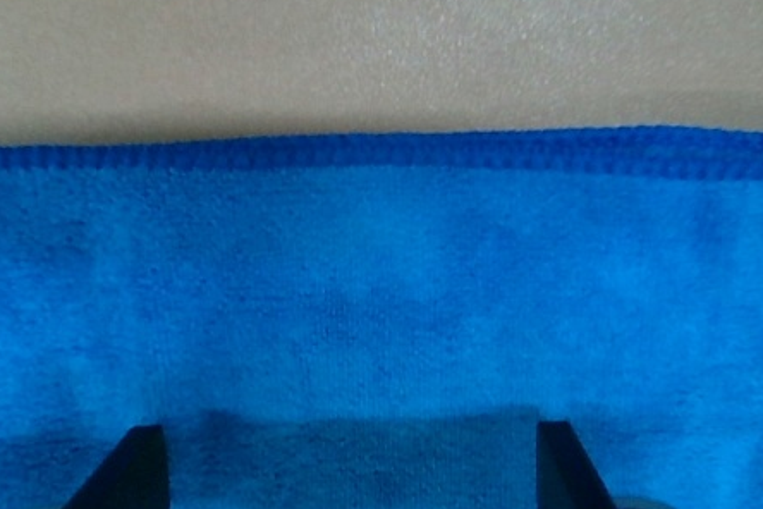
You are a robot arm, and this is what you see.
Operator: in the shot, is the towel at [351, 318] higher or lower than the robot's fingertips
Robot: higher
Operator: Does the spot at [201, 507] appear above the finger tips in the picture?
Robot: no
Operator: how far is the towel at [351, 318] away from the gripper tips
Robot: ~3.6 cm
